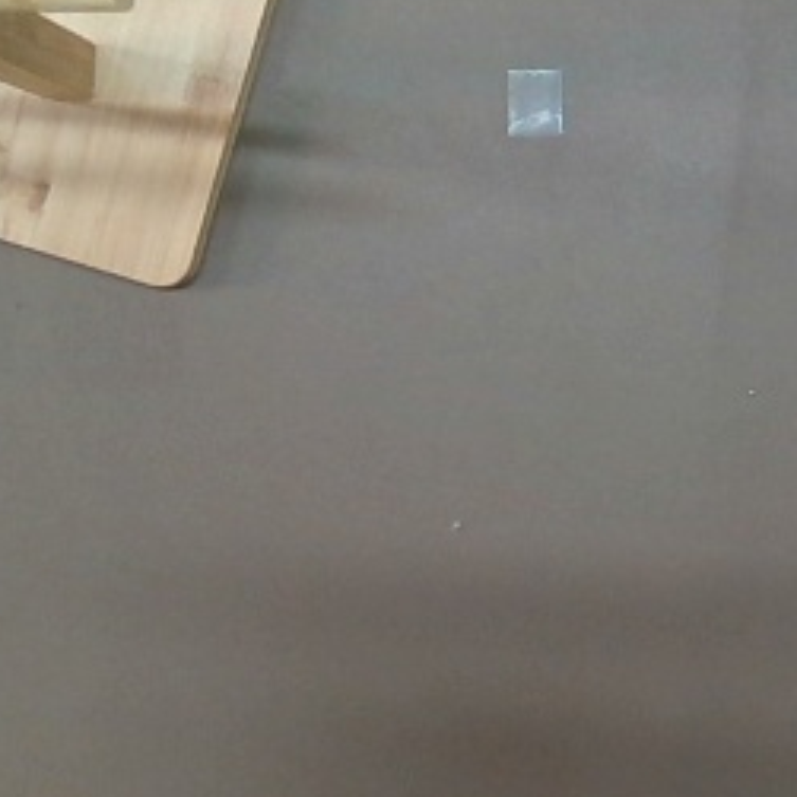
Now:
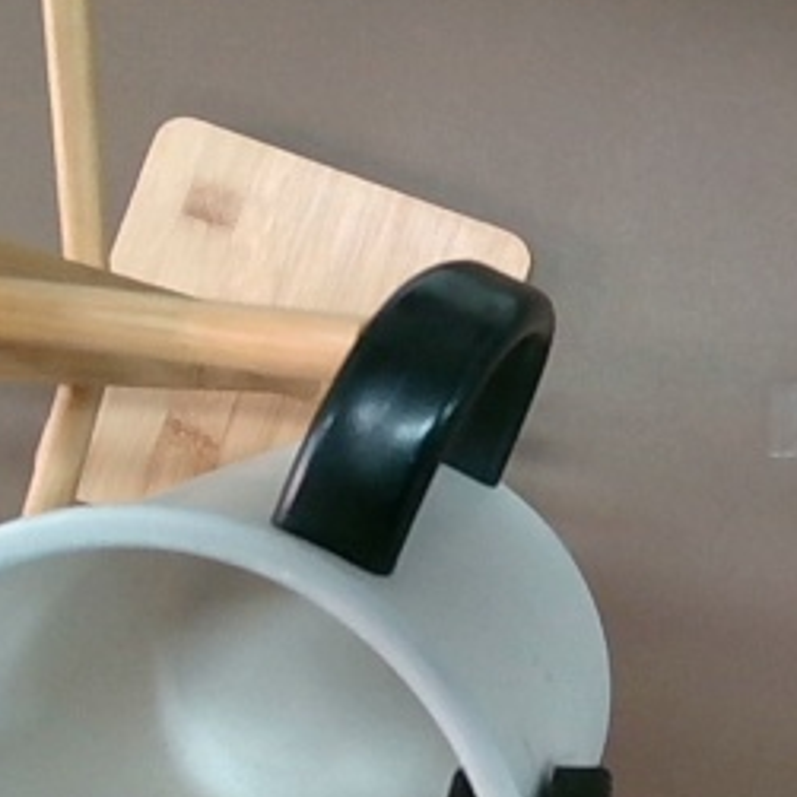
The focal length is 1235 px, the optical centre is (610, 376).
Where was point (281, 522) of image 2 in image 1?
moved
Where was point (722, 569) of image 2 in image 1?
[471, 243]
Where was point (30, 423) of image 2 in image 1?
out of view
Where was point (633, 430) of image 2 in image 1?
[383, 119]
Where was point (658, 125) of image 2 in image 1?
out of view
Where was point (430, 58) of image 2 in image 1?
out of view
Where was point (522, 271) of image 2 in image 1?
out of view
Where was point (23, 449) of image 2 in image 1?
out of view
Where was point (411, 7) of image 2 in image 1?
out of view
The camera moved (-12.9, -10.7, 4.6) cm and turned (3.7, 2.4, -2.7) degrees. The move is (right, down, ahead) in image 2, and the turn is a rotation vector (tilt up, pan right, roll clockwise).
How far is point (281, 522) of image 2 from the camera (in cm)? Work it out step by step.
Match in image 1: it moved, so can't triangulate
Estimated depth ≈ 13.9 cm
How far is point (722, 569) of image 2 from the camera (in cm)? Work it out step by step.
Match in image 1: (471, 243)
Lens distortion: small
Without the rotation = (471, 243) rotated by (-3.7, -2.4, 2.7) degrees = (424, 315)
Shift in x = 424 − 722 = -298 px
Pixels from centre = 424 − 610 = -186 px
Depth = (focal length × move right − pixels from centre × move ahead) ÷ shift = (1235 × (-12.9) − (-186) × 4.6) ÷ (-298) = (-15931.5 − (-855.6)) ÷ (-298) = -15075.9 ÷ (-298) = 50.6 cm
